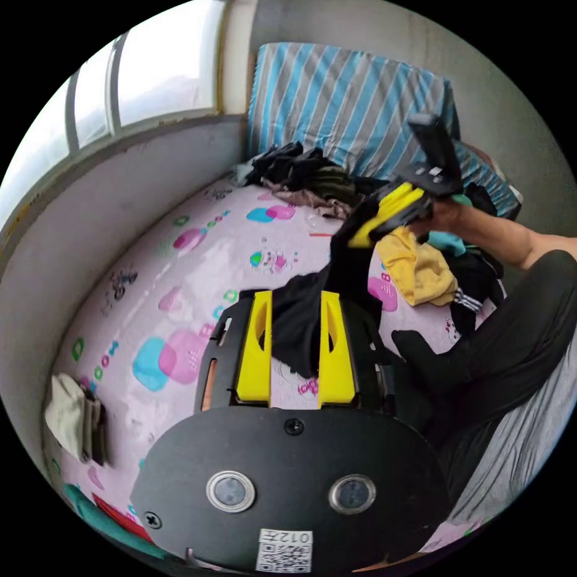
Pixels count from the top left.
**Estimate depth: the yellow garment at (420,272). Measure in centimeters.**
49.3 centimeters

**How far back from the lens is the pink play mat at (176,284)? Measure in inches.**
19.1 inches

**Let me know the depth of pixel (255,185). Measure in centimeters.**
94.2 centimeters

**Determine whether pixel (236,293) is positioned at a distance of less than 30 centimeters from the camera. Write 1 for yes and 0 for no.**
0

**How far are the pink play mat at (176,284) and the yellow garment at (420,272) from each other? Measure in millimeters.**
806 millimeters

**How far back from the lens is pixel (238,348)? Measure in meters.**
0.079 meters

